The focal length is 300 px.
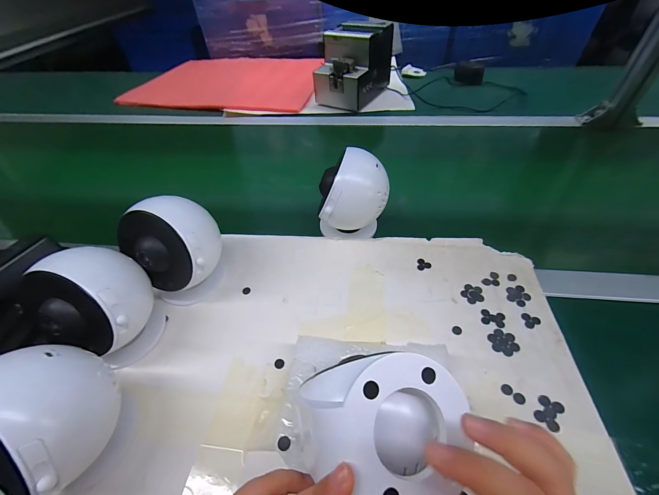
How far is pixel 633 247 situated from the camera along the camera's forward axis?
1.413 metres

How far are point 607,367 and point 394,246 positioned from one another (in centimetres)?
35.0

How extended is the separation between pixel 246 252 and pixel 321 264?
0.360 ft

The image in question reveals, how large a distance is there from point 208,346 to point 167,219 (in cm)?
14.6

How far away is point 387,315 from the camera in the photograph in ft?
1.169

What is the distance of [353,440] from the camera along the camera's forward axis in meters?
0.163

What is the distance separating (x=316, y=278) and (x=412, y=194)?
0.956 m

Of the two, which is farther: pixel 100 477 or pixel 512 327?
pixel 512 327

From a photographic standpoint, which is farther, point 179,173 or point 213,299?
point 179,173

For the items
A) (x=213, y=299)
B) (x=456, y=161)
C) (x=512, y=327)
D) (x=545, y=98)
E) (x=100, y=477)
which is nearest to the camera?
(x=100, y=477)

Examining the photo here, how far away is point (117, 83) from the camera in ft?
3.316

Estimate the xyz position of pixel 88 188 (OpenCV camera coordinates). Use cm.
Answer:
(-110.5, -27.2, 136.3)

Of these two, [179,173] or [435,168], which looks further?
[179,173]

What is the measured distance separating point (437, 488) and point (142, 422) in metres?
0.268

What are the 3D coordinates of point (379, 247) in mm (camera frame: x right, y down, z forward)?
(70, 0, 413)

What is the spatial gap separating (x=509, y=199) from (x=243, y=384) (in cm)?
104.4

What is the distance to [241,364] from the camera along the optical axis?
319 mm

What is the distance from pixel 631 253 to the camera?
1434 mm

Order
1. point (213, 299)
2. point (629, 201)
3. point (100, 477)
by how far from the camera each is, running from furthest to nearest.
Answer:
point (629, 201) > point (213, 299) > point (100, 477)

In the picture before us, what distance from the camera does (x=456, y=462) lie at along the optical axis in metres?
0.139

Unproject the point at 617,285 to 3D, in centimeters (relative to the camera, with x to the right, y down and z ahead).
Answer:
(45.6, 6.0, 47.1)

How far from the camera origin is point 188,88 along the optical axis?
2.957 ft

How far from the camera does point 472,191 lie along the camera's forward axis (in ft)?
3.646
